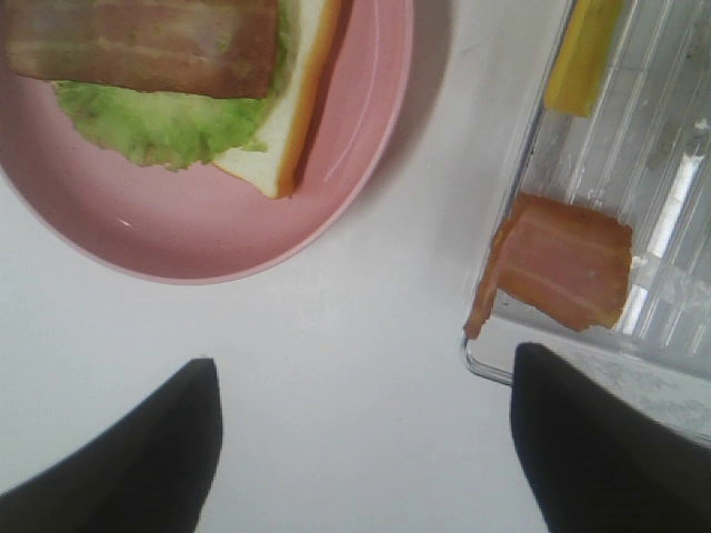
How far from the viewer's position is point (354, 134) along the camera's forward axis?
24.3 cm

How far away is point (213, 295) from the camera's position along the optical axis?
0.282 metres

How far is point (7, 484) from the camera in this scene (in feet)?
1.118

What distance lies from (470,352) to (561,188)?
0.277 ft

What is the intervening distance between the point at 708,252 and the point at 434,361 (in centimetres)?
12.3

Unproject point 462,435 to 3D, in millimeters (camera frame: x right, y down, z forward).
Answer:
(51, 91, 267)

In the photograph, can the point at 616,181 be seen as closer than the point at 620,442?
No

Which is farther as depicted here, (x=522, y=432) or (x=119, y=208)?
(x=119, y=208)

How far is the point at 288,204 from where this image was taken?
0.256 metres

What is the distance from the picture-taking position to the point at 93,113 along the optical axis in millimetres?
246

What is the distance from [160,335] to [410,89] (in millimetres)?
179

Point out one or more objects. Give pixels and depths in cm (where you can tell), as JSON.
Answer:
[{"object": "bacon strip", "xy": [560, 262], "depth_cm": 23.0}, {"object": "yellow cheese slice", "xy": [582, 51]}]

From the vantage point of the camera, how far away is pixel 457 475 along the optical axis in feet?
0.891

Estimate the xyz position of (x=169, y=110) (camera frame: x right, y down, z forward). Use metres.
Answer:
(-0.079, -0.058, 0.238)

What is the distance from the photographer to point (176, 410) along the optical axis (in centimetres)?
9.5

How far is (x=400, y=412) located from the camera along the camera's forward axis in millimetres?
272

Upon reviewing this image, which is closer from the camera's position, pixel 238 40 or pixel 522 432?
pixel 522 432

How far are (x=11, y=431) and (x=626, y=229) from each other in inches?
13.74
